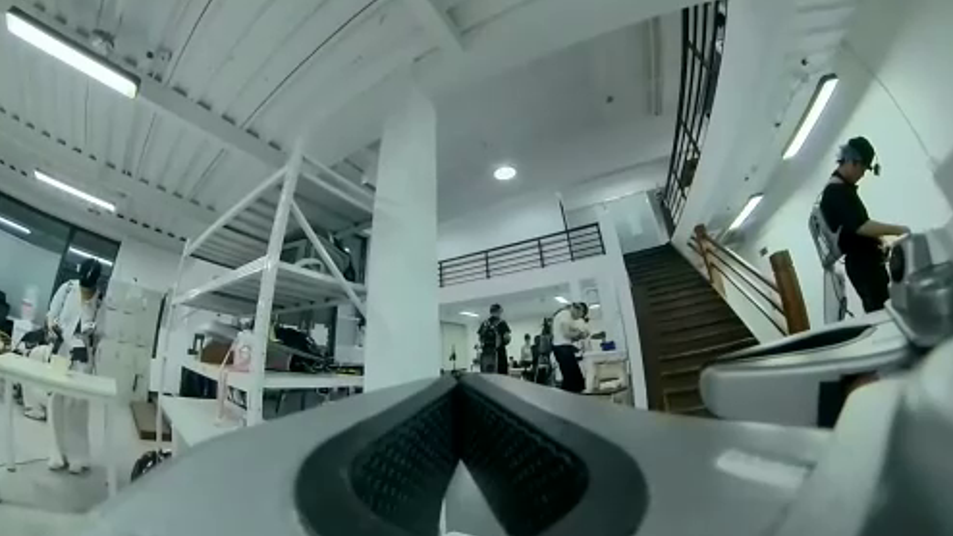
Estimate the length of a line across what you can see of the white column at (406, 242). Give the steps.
Physical span ≈ 30.9 cm
Edge pixels: (369, 242), (436, 242)
Apparent span = 436 − 369 = 67 px
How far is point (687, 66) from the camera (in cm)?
272.5
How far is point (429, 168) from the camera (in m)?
1.528
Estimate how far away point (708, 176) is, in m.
2.881
